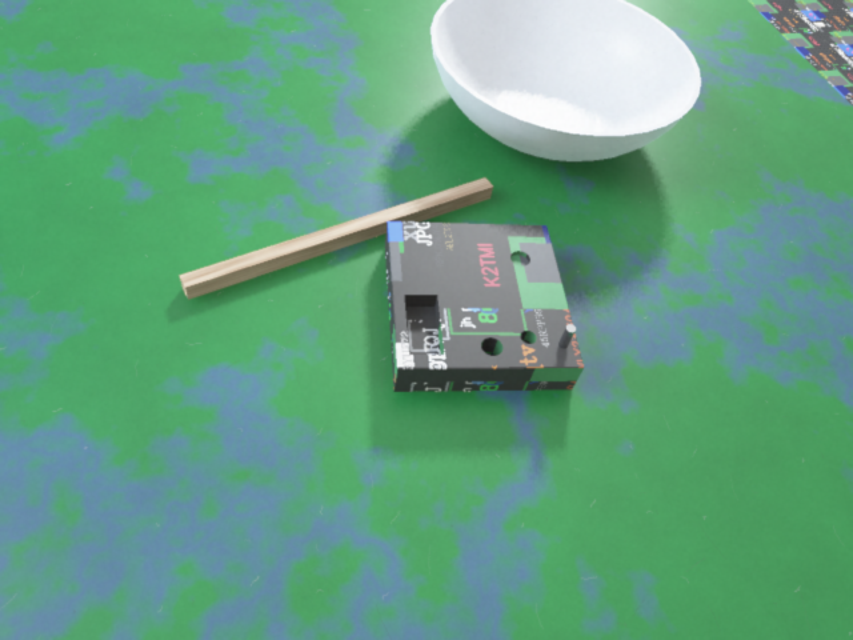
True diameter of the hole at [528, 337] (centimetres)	0.9
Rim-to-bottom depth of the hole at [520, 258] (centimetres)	0.3
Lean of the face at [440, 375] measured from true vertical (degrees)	1
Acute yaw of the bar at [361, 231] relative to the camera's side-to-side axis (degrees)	31
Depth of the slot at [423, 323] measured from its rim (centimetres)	1.0
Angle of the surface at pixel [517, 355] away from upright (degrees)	90
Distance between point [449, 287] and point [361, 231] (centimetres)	6.9
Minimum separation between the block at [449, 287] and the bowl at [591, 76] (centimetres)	5.3
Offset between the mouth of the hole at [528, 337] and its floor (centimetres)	0.8
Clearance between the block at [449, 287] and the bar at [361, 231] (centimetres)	1.0
